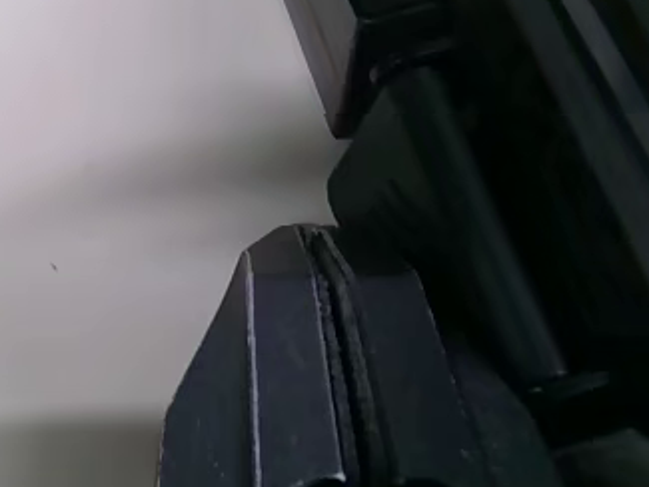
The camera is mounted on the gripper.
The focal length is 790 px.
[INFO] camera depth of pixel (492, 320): 76 mm
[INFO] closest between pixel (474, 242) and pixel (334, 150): pixel (474, 242)
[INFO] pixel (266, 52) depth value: 114 mm
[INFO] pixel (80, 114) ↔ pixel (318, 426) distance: 67 mm
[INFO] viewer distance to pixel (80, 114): 110 mm
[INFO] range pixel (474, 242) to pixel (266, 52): 52 mm
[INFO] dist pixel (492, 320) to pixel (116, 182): 56 mm
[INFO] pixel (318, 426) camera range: 63 mm
